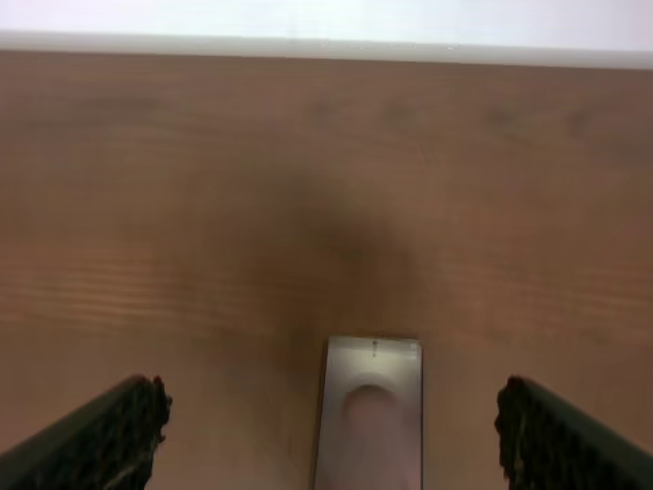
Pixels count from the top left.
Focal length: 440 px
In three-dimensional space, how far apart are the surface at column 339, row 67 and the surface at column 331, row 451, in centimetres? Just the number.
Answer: 41.5
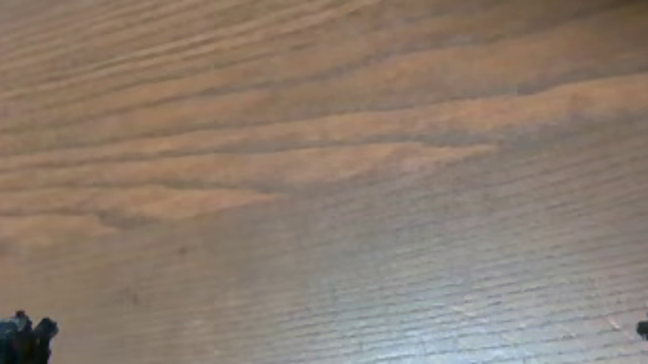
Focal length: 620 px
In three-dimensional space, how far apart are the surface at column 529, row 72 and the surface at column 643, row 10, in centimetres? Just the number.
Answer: 5.2
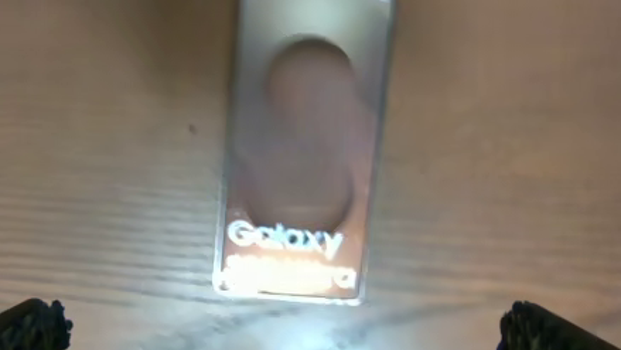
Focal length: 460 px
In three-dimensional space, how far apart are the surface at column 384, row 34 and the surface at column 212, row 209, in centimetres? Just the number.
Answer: 12.3
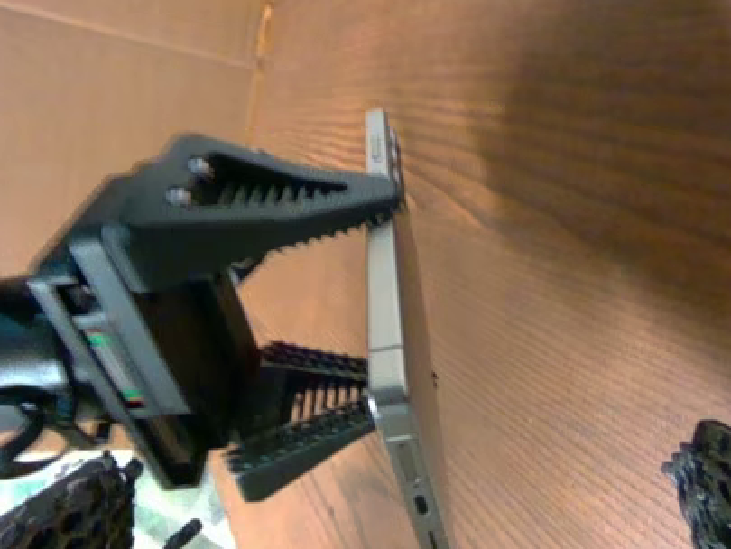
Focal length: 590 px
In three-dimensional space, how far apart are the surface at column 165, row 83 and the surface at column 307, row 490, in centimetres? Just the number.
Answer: 56.3
